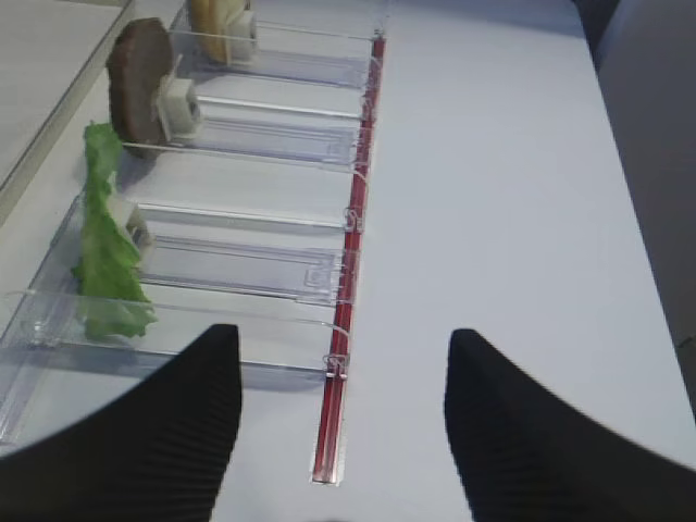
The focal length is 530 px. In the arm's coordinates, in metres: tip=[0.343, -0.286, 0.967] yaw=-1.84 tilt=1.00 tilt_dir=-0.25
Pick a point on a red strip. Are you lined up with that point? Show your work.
Red strip: pixel (324, 473)
Going straight down, the gripper lands at: (356, 499)
Offset right in the image ≈ -0.016 m
Offset up in the image ≈ 0.011 m
Image right, in the arm's axes = (cos(yaw), sin(yaw)) = (cos(-1.84), sin(-1.84)) = (-0.266, -0.964)
Image up, in the arm's axes = (-sin(yaw), cos(yaw)) = (0.964, -0.266)
Move = offset right · image right + offset up · image up = -0.016 · (-0.266, -0.964) + 0.011 · (0.964, -0.266) = (0.015, 0.012) m
Target = tip + move = (0.343, -0.286) + (0.015, 0.012) = (0.358, -0.274) m
Length of the move = √(0.015² + 0.012²) = 0.019 m
Lined up (within 0.02 m)? 0.019 < 0.02, so yes
